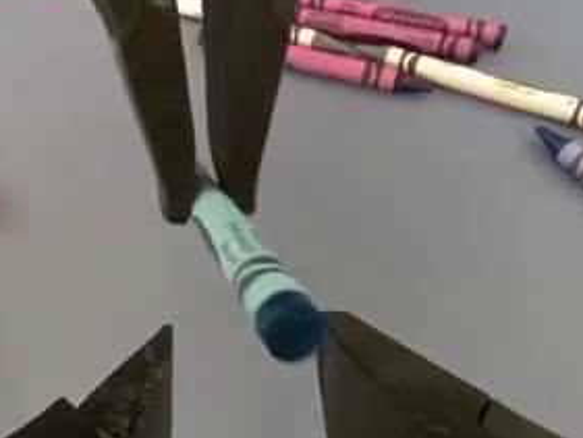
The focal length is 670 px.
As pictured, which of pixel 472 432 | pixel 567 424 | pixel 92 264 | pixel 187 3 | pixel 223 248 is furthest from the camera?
pixel 187 3

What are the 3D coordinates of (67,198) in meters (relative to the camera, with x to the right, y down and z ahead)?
(-0.081, -0.008, 0.233)

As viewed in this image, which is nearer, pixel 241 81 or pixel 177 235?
pixel 241 81

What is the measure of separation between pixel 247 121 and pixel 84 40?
0.176 metres

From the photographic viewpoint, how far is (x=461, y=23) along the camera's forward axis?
0.874 ft

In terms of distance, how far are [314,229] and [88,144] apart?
0.299 feet

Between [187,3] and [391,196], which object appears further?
[187,3]

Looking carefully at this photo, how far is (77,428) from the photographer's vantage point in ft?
0.208

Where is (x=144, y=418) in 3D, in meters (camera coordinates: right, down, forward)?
(-0.016, 0.021, 0.069)

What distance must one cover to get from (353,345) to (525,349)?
0.425 feet

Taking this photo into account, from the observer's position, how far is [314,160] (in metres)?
0.242

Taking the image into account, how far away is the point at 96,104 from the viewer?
25.6 centimetres

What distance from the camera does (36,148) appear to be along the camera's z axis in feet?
0.803

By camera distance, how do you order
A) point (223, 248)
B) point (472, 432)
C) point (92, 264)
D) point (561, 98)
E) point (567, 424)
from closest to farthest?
point (472, 432)
point (223, 248)
point (567, 424)
point (92, 264)
point (561, 98)

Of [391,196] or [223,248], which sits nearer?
[223,248]

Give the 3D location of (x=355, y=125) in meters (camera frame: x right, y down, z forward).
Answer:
(0.022, -0.034, 0.250)

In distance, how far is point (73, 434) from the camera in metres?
0.062

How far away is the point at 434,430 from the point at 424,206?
166mm

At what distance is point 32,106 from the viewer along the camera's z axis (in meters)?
0.255

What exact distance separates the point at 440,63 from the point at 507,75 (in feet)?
0.084

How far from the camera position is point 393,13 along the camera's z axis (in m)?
0.270

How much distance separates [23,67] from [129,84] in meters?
0.174

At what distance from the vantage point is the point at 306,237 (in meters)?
0.226
